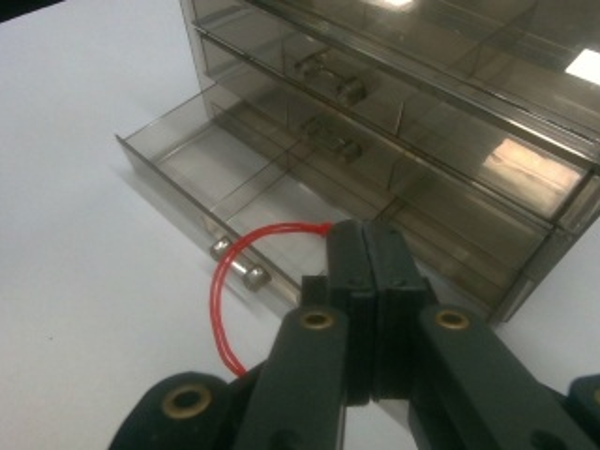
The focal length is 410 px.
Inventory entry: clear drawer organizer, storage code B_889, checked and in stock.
> What is the distance between the camera and the open bottom drawer seen at (x=209, y=179)? Answer in a sentence.
From the look of it, the open bottom drawer seen at (x=209, y=179) is 26.4 centimetres from the camera.
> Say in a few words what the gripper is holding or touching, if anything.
A thin red band or cord
> Let me check the distance from the spot at (x=503, y=156) to the open bottom drawer seen at (x=209, y=179). Answer in a sentence.
The straight-line distance between the spot at (x=503, y=156) and the open bottom drawer seen at (x=209, y=179) is 17.7 centimetres.
> Do you think the spot at (x=4, y=81) or the spot at (x=503, y=156) is closer to the camera? Answer in a sentence.
Depth-wise, of the spot at (x=4, y=81) and the spot at (x=503, y=156), the nearer is the spot at (x=503, y=156).
> ok so the spot at (x=597, y=272) and the spot at (x=525, y=297), which one is further away from the camera in this shot
Answer in a sentence.
Of the spot at (x=597, y=272) and the spot at (x=525, y=297), the one farther from the camera is the spot at (x=597, y=272).
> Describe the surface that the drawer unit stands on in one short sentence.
The drawer unit stands on a plain, white surface.
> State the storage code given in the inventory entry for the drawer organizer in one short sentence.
The storage code is B_889.
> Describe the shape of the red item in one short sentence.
It is thin and curved, like an arc or part of a loop.
